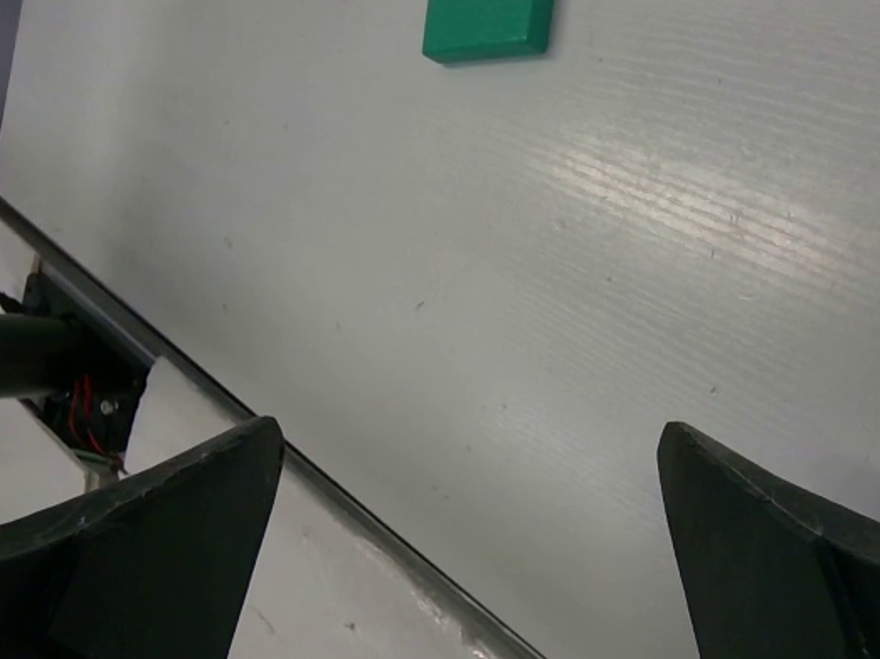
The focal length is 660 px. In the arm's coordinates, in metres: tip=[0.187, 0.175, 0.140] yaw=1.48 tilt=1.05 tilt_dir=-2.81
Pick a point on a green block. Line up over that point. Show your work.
Green block: at (498, 17)
Where the gripper would land: (671, 412)
Gap right in the image ≈ -0.065 m
Gap up in the image ≈ 0.166 m
Image right, in the arm's axes = (cos(yaw), sin(yaw)) = (cos(1.48), sin(1.48)) = (0.091, 0.996)
Image up, in the arm's axes = (-sin(yaw), cos(yaw)) = (-0.996, 0.091)
Move = gap right × image right + gap up × image up = -0.065 × (0.091, 0.996) + 0.166 × (-0.996, 0.091) = (-0.171, -0.050) m
Goal = tip + move = (0.187, 0.175) + (-0.171, -0.050) = (0.016, 0.125) m
Length of the move = √((-0.171)² + (-0.050)²) = 0.178 m
Already lined up (within 0.02 m)? 0.178 ≥ 0.02, so no
